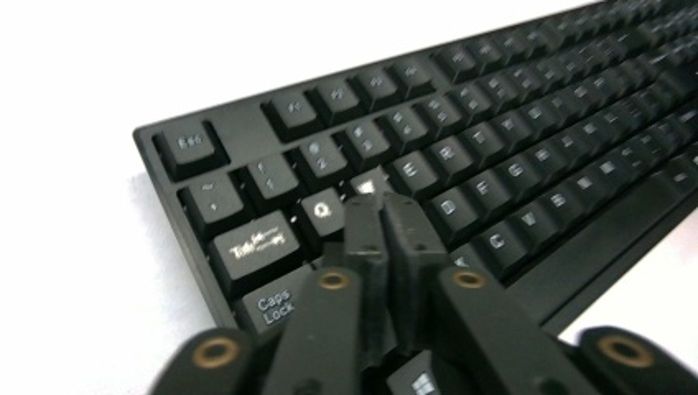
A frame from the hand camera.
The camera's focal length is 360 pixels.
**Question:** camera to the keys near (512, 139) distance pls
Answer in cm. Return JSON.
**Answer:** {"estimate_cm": 15.1}

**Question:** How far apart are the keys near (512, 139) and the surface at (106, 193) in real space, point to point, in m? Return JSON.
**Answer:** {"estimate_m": 0.157}

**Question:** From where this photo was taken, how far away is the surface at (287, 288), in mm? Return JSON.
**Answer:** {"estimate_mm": 102}

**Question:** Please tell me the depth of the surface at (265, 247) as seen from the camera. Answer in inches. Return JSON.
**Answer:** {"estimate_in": 4.2}

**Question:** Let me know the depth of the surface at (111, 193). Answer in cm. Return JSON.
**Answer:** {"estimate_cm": 12.3}

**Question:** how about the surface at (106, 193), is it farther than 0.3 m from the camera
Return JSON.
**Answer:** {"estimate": false}

